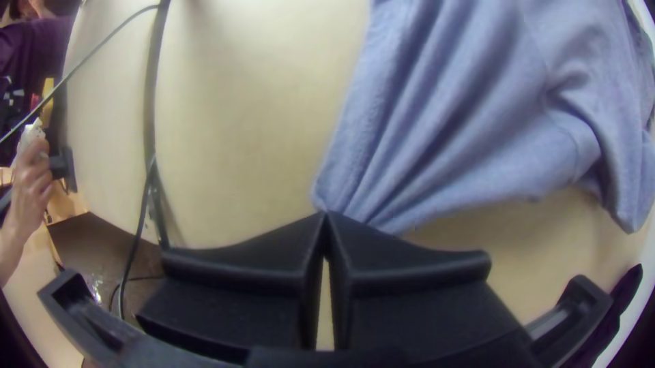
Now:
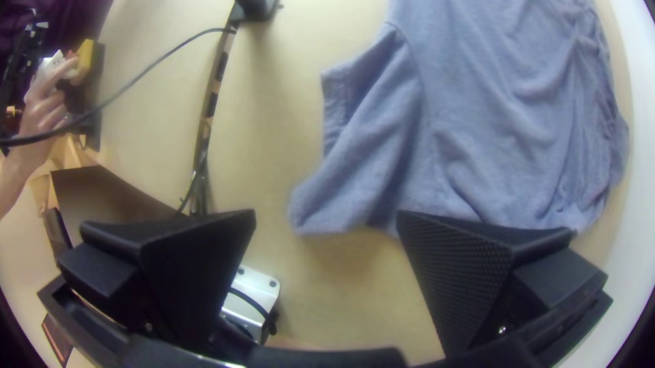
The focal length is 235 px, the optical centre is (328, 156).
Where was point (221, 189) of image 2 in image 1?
[179, 200]
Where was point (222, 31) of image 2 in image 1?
[157, 7]
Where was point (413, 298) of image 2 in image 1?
hidden
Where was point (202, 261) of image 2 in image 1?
on the gripper
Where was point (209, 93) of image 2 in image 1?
[147, 81]
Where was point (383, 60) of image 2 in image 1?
out of view
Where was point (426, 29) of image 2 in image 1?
out of view
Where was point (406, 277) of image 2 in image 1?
hidden
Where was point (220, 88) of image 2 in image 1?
[158, 70]
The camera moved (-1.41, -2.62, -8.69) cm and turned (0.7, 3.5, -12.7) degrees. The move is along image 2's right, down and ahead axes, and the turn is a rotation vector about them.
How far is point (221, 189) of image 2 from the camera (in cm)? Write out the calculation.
In image 1: (179, 200)
Lens distortion: too large to triangulate
Estimated depth ≈ 23.1 cm
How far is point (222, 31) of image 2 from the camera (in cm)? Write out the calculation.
In image 1: (157, 7)
Lens distortion: too large to triangulate
Estimated depth ≈ 22.1 cm
